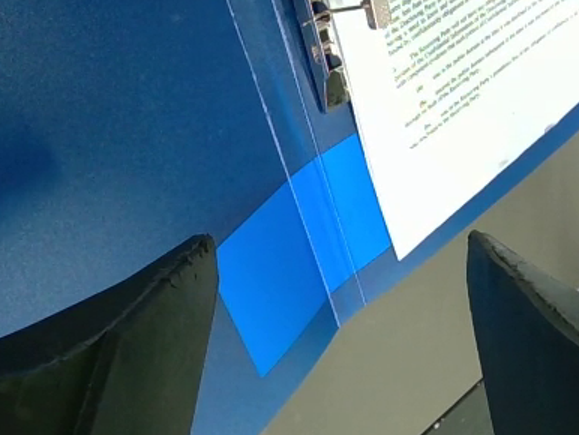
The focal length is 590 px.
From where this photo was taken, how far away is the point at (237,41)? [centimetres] Approx. 21 centimetres
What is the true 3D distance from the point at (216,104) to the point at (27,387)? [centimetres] Approx. 16 centimetres
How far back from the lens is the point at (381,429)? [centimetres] Approx. 36 centimetres
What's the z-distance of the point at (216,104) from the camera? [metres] Approx. 0.21 metres
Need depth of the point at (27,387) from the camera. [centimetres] Approx. 7 centimetres
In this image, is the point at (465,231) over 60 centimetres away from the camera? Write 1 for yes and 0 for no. 0
